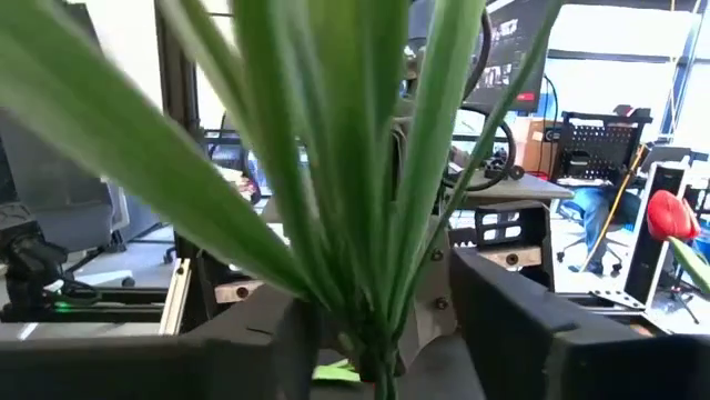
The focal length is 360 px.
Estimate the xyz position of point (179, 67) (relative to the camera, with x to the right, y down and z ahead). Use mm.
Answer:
(-247, -180, 486)

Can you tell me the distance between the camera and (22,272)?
58.4cm

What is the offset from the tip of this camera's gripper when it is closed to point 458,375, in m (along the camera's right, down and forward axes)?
(0.116, 0.211, 0.365)

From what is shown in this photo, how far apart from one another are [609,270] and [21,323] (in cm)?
320.3

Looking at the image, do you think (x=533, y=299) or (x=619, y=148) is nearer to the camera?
(x=533, y=299)

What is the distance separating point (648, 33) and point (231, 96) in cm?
447.1

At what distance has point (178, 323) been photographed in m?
0.535

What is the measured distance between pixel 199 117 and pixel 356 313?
51.0 cm

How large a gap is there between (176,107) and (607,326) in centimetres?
54.7

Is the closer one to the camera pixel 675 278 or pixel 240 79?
pixel 240 79

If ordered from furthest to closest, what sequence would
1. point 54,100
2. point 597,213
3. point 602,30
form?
point 602,30, point 597,213, point 54,100

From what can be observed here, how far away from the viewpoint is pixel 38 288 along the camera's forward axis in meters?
0.596

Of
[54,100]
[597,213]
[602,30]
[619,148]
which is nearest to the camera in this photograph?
[54,100]

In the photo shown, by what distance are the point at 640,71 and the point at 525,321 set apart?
4.386 meters

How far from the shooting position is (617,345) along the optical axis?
47mm

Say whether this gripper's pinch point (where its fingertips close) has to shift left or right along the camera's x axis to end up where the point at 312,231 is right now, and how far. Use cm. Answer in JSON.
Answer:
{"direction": "left", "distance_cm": 2.1}

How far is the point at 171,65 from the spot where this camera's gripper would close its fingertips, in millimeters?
503

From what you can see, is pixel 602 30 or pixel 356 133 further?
pixel 602 30

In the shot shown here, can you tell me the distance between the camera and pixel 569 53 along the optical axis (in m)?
3.274

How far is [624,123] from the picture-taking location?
2070mm

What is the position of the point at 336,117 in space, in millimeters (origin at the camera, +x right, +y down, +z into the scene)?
(-5, -16, 72)

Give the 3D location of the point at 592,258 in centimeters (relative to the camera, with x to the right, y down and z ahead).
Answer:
(175.0, 43.8, 273.0)

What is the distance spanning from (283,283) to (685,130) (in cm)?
473.3

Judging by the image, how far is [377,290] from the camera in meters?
0.084

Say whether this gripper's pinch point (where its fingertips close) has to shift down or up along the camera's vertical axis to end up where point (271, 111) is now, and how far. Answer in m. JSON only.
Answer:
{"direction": "up", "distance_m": 0.035}

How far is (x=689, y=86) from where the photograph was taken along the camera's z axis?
3.446m

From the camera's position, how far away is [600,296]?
65.3 cm
